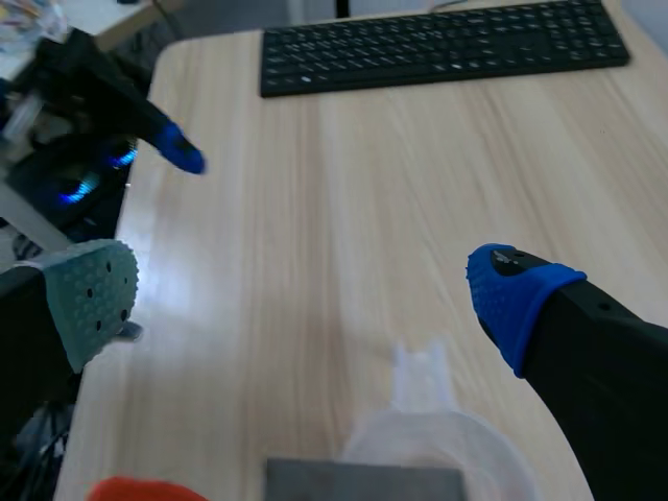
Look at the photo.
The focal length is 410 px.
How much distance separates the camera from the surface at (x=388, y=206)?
372 mm
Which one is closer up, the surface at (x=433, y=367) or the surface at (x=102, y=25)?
the surface at (x=433, y=367)
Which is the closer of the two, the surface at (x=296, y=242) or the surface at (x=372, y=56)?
the surface at (x=296, y=242)
